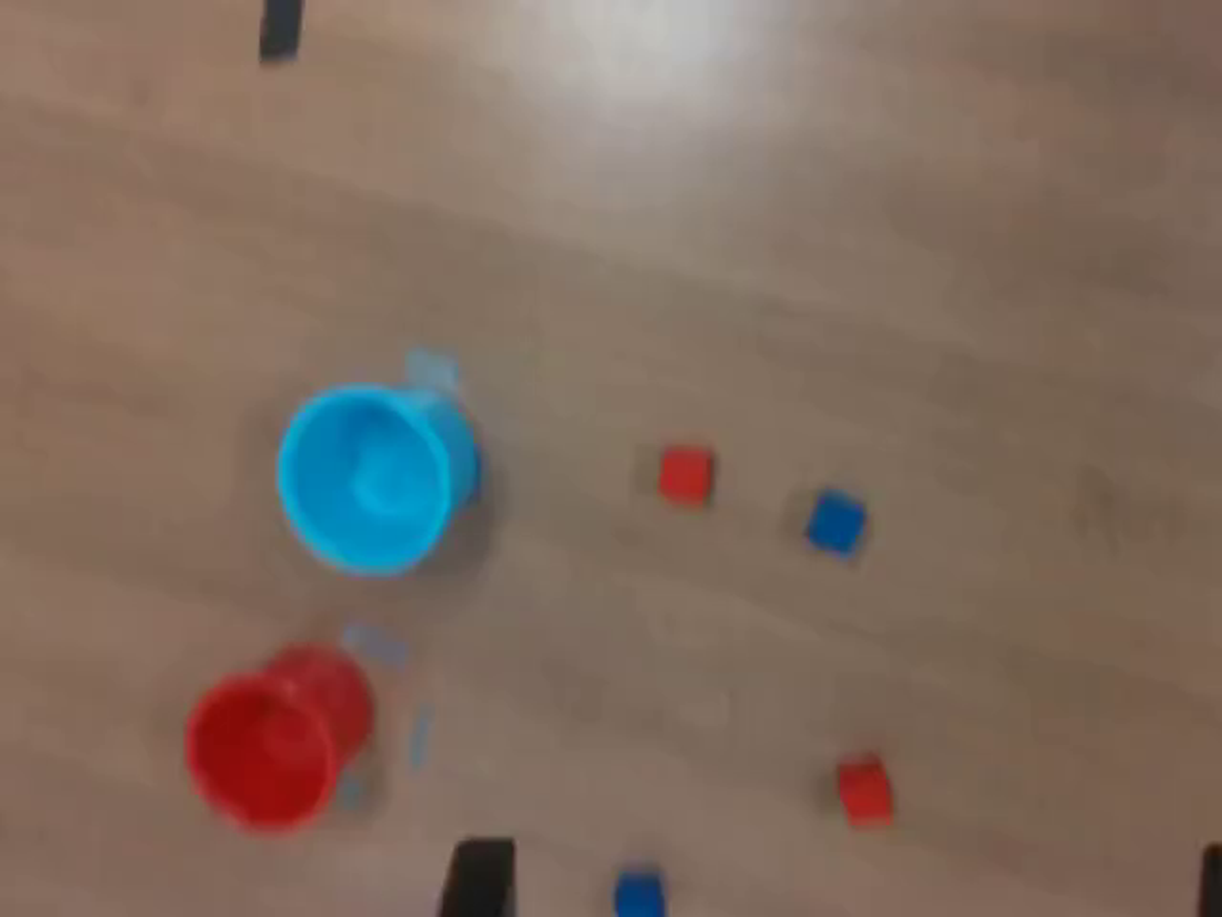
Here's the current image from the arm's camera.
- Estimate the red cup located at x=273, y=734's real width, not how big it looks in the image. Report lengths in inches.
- 3.6 inches
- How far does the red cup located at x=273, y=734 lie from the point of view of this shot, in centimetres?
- 75.0 centimetres
